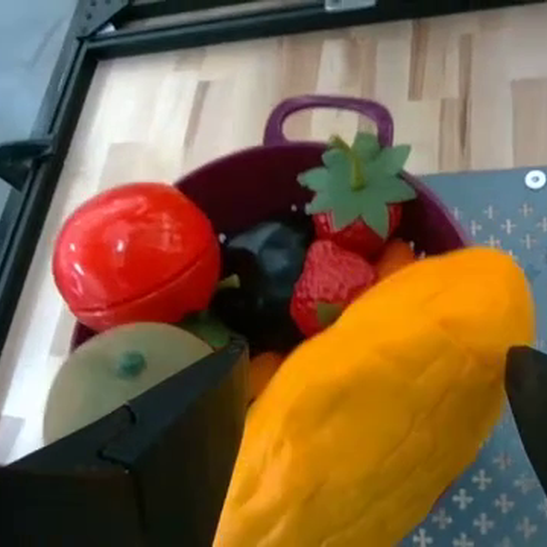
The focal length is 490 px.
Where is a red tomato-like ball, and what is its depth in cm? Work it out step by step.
Position in the image: (135, 254)
Endpoints: (52, 266), (218, 243)
Span in the image = √((218 - 52)² + (266 - 243)²) = 168 px
Physical span ≈ 5.6 cm
Depth = focal length · physical span / span in the image = 490 · 5.6 / 168 = 16.3 cm
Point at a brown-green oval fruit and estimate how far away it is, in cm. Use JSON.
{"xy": [125, 379], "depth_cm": 13.2}
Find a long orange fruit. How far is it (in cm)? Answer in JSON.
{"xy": [374, 403], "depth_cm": 11.4}
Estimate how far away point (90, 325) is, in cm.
16.9
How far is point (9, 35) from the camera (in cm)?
224.0
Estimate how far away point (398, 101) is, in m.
0.452
